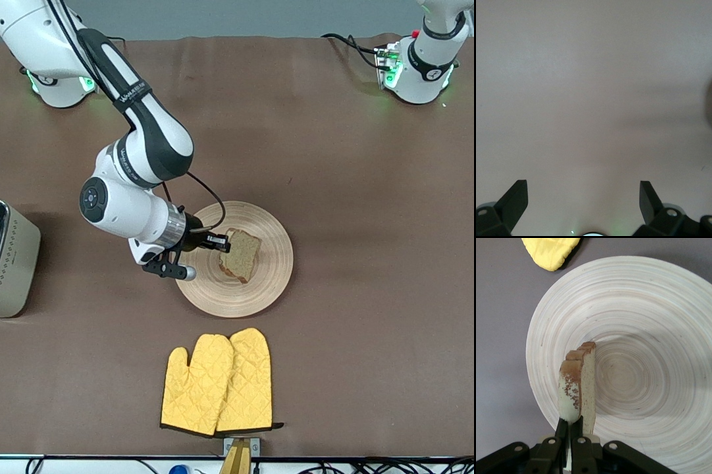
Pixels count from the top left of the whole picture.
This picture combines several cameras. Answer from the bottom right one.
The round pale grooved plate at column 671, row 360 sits 223 mm from the camera.
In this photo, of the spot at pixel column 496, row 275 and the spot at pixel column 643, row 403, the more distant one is the spot at pixel column 496, row 275.
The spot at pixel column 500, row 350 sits 401 mm from the camera.
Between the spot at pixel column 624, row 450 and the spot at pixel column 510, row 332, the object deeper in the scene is the spot at pixel column 510, row 332.
